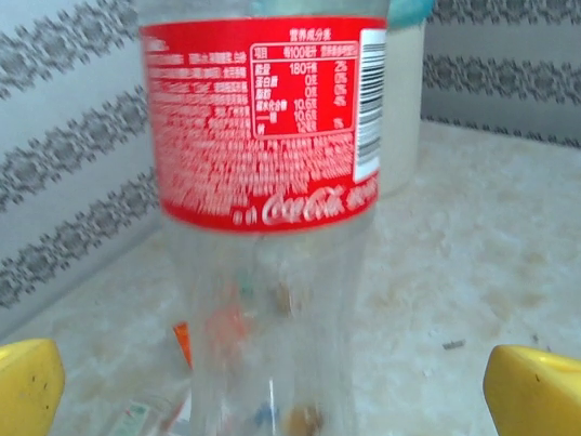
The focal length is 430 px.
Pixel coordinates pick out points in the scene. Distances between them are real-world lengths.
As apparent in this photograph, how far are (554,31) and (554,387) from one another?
794mm

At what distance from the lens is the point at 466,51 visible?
31.66 inches

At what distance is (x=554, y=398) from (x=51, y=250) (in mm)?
701

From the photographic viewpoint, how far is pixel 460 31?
790 mm

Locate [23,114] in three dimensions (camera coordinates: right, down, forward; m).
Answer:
(-0.365, -0.142, 0.556)

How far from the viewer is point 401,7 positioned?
0.509 m

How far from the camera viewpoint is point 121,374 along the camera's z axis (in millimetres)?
530

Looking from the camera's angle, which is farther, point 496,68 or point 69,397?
point 496,68

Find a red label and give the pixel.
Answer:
(261, 119)

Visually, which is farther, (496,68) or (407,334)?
(496,68)

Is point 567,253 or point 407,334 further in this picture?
point 567,253

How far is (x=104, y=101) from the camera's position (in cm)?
63.2

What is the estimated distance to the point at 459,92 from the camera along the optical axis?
0.861 metres

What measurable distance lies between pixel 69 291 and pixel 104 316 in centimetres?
11.2

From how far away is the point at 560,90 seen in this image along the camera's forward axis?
735mm

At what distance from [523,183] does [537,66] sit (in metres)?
0.230

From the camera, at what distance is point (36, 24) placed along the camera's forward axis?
536 mm

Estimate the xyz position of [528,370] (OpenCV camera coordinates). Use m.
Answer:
(0.045, 0.029, 0.082)
